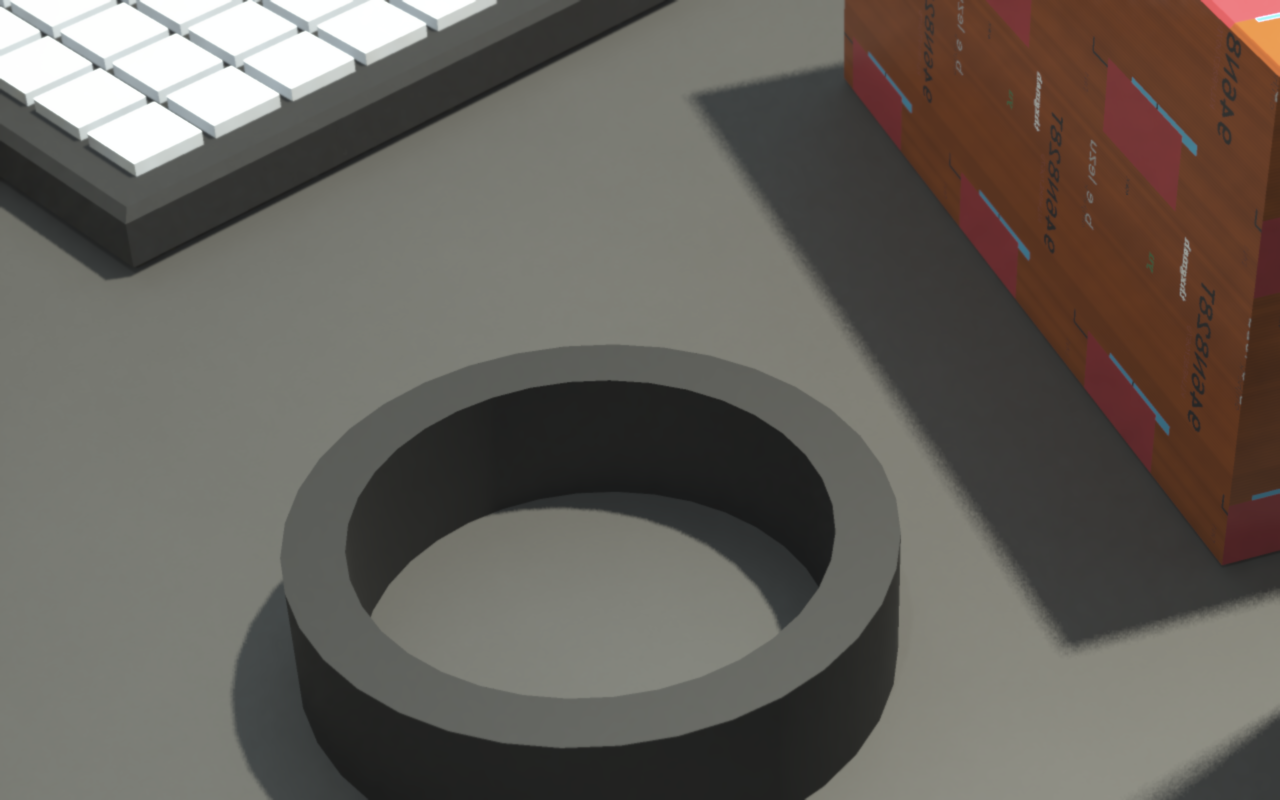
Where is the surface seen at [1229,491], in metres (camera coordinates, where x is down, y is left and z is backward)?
(0.015, -0.094, -0.439)

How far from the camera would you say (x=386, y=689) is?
0.40m

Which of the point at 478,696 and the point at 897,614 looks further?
the point at 897,614

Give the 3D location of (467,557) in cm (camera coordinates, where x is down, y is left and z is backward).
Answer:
(2.6, 2.9, -45.9)

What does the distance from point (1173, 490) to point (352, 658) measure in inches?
5.70

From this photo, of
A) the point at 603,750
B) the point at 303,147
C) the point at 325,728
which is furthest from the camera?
the point at 303,147

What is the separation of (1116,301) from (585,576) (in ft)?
0.33

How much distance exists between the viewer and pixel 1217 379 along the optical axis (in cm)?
43.4

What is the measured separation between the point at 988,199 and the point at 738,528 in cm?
9.1

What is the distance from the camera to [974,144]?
512mm

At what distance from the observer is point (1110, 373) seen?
475 millimetres

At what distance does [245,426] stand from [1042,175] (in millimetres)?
148

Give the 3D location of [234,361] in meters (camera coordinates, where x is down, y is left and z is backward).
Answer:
(-0.007, 0.075, -0.505)

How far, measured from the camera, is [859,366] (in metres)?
0.50

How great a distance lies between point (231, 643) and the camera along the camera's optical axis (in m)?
0.44

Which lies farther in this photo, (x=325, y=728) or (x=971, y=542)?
(x=971, y=542)

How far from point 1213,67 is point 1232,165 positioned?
0.01 m

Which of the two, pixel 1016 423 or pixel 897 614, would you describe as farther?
pixel 1016 423

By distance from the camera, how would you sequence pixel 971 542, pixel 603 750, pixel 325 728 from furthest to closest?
pixel 971 542
pixel 325 728
pixel 603 750

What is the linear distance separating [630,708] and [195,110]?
0.657 ft

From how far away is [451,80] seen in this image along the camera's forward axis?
0.57 m

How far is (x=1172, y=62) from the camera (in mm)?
424

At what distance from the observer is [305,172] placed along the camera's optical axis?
1.797 ft
